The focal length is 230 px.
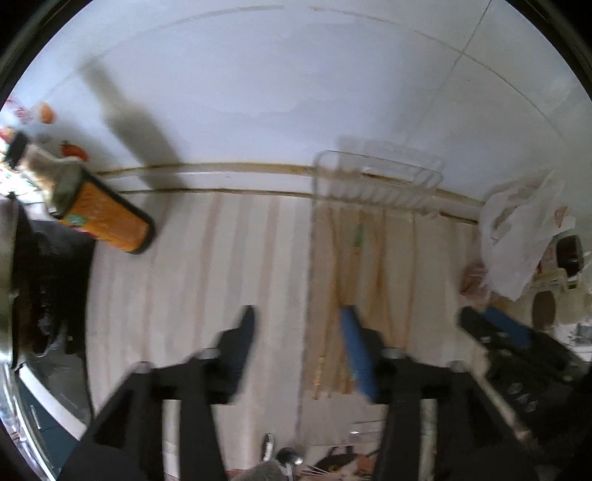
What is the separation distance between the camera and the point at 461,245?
29.4cm

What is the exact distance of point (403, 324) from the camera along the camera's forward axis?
0.869ft

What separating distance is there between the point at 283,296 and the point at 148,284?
0.19m

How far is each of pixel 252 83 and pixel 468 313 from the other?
0.25 metres

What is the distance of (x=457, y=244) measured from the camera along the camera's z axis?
0.964 feet

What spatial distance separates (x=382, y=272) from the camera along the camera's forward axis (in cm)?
27.9

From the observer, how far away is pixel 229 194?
0.30m

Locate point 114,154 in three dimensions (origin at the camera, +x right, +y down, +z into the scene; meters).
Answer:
(-0.273, -0.144, 0.230)

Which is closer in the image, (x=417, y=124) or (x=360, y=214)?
(x=417, y=124)

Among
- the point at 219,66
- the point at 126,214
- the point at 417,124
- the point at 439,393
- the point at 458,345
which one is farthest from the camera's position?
the point at 458,345

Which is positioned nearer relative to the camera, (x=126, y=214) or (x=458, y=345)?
(x=126, y=214)

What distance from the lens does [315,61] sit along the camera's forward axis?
12.5cm

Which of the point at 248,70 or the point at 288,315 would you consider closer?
the point at 248,70

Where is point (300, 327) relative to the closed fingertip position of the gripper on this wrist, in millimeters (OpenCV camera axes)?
(3, 56, 131)

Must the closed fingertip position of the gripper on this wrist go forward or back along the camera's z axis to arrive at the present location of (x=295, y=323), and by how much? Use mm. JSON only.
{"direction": "forward", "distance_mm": 132}

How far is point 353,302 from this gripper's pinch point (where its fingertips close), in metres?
0.16

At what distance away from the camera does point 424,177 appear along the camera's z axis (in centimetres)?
25.0

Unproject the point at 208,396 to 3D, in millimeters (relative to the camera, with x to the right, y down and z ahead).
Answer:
(-29, 47, 58)

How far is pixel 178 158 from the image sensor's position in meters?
0.25

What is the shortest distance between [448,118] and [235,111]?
0.664ft

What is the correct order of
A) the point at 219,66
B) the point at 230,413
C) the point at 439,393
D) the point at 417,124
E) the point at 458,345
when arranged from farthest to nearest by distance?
the point at 458,345 → the point at 230,413 → the point at 417,124 → the point at 219,66 → the point at 439,393

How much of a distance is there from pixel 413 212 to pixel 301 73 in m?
0.25

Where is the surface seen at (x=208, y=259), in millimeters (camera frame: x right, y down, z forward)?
(-115, 10, 275)

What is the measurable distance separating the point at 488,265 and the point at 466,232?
81mm

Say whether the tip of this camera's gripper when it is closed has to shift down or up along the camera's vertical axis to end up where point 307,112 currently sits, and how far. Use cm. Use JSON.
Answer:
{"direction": "up", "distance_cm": 16.3}

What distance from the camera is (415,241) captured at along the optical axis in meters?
0.29

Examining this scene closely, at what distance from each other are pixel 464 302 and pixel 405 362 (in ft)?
0.97
